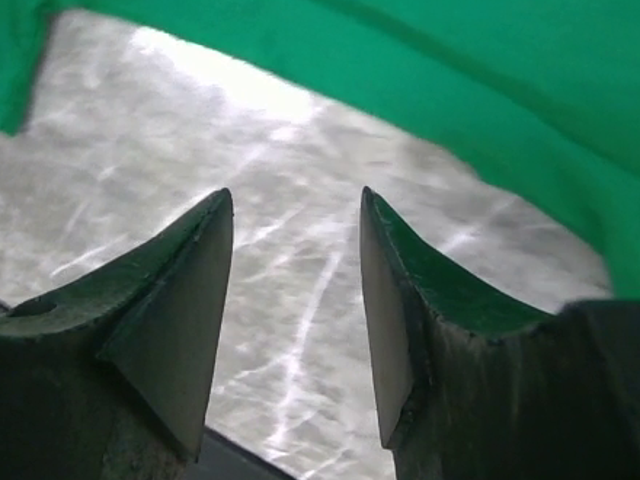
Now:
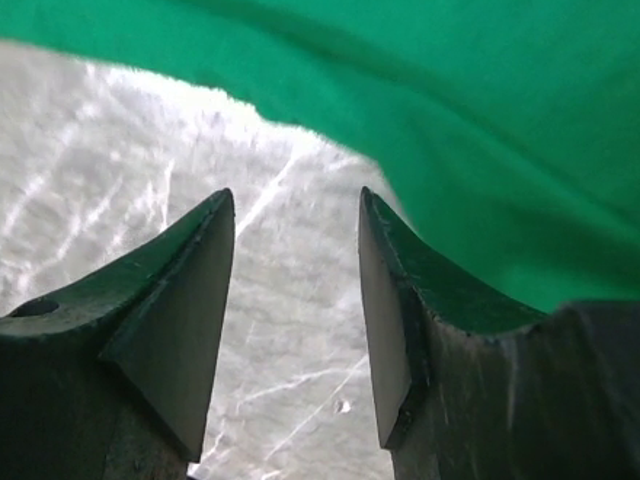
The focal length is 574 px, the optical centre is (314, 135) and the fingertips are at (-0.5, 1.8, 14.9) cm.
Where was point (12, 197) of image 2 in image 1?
[173, 200]
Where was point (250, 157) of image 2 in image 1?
[446, 207]
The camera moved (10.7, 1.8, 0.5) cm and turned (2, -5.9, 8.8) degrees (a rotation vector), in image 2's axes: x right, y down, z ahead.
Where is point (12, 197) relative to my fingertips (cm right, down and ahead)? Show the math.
Same point in image 1: (173, 200)
Lens distortion: small
Without the rotation = (173, 200) rotated by (-2, 5.9, -8.8) degrees = (246, 235)
Disparity in x = 246 - 12 = 234 px
Pixels from centre = 246 - 314 = -68 px
Depth = (focal length · move right - pixels from centre · move ahead) / disparity = (574 · 10.7 - (-68) · 0.5) / 234 = (6141.8 - (-34)) / 234 = 6175.8 / 234 = 26.4 cm
Right of the camera = (x - centre x) · depth / focal length = (12 - 314) · 26.4 / 574 = -13.9 cm
Down from the camera = (y - centre y) · depth / focal length = (197 - 135) · 26.4 / 574 = 2.9 cm
From the fingertips = (right, down, depth) - fingertips = (-13.9, 2.9, 26.4) - (-0.5, 1.8, 14.9) = (-13.4, 1.1, 11.5) cm
Would closing now pinch that exact spot? no
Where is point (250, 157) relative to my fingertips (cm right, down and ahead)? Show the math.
Same point in image 1: (446, 207)
Lens distortion: small
Without the rotation = (446, 207) rotated by (-2, 5.9, -8.8) degrees = (522, 203)
Disparity in x = 522 - 250 = 272 px
Pixels from centre = 522 - 314 = 208 px
Depth = (focal length · move right - pixels from centre · move ahead) / disparity = (574 · 10.7 - 208 · 0.5) / 272 = (6141.8 - 104) / 272 = 6037.8 / 272 = 22.2 cm
Right of the camera = (x - centre x) · depth / focal length = (250 - 314) · 22.2 / 574 = -2.5 cm
Down from the camera = (y - centre y) · depth / focal length = (157 - 135) · 22.2 / 574 = 0.9 cm
From the fingertips = (right, down, depth) - fingertips = (-2.5, 0.9, 22.2) - (-0.5, 1.8, 14.9) = (-2.0, -0.9, 7.3) cm
Would closing now pinch that exact spot? no
